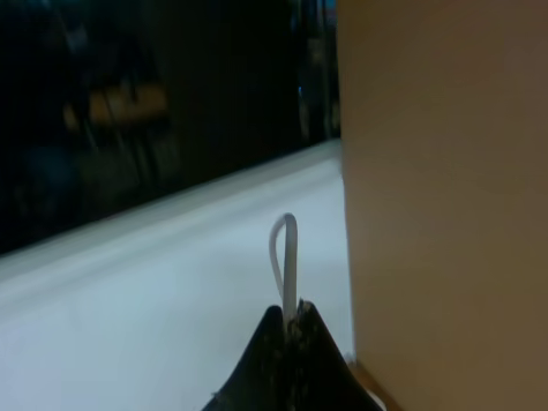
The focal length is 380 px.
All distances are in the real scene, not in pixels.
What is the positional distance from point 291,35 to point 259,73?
5.3 centimetres

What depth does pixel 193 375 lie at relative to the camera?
483 mm

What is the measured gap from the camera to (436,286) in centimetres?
41.3

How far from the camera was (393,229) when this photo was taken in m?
0.44

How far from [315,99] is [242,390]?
1.371ft

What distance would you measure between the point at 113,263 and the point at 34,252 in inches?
3.02

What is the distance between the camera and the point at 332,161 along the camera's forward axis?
493 mm

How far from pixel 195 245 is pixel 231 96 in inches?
6.64

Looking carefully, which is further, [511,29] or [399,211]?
[399,211]

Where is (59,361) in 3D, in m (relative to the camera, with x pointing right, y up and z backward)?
(-0.219, -0.160, -0.382)

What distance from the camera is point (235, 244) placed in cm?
44.5

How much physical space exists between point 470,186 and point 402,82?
11.6 centimetres

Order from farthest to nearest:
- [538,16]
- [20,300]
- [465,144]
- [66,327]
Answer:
[66,327] → [20,300] → [465,144] → [538,16]

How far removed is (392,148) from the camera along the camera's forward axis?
396 mm

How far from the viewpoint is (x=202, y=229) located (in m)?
0.42

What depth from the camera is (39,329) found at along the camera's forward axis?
36.0 centimetres

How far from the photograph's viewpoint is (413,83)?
1.126 ft

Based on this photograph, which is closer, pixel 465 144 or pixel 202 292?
pixel 465 144

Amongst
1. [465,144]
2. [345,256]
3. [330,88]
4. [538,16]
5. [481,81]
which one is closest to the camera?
[538,16]

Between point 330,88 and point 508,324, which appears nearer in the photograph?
point 508,324

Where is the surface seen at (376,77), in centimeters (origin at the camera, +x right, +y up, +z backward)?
(10.5, 13.0, -37.9)

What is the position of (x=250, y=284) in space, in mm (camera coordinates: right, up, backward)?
(-29, -101, -479)

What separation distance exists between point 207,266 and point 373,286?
0.777ft
